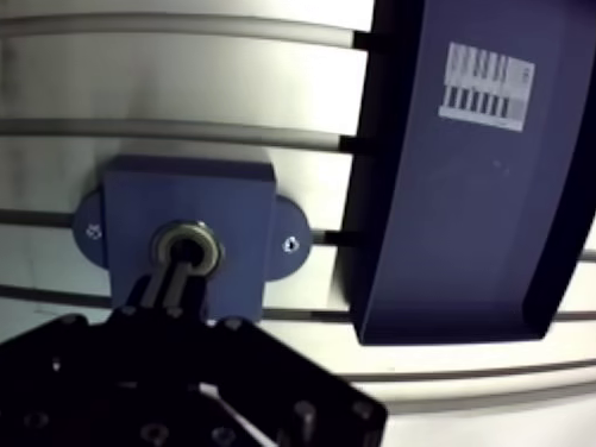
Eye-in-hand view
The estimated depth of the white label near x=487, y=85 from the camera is 20.1 cm.
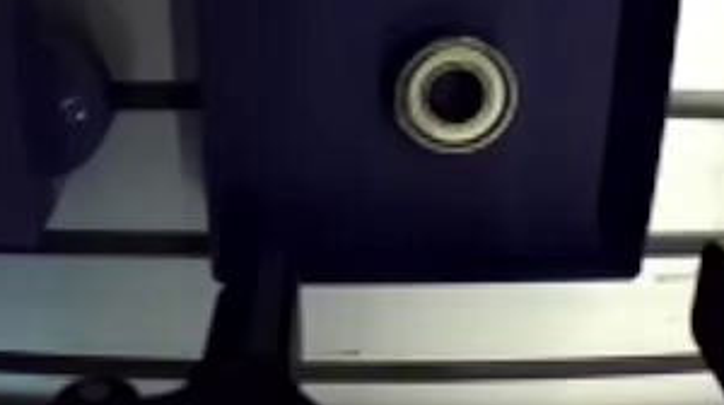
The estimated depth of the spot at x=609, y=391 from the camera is 32.5 cm.
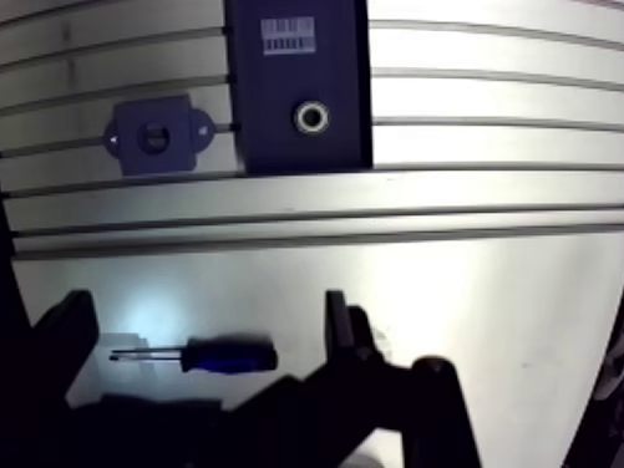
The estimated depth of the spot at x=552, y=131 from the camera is 48.3 cm.
